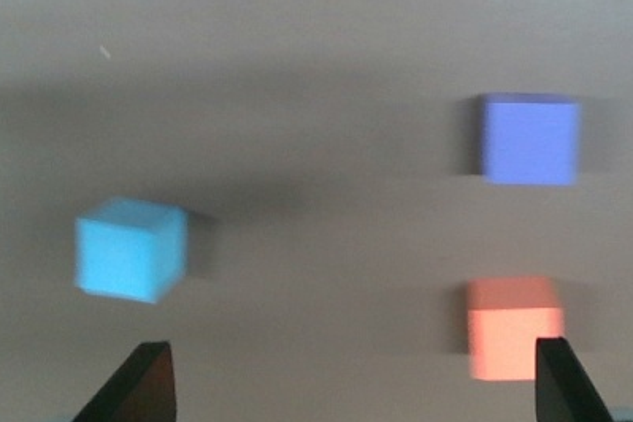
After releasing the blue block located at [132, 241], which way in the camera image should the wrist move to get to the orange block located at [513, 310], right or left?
Right
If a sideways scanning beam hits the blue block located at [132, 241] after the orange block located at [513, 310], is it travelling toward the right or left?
Left
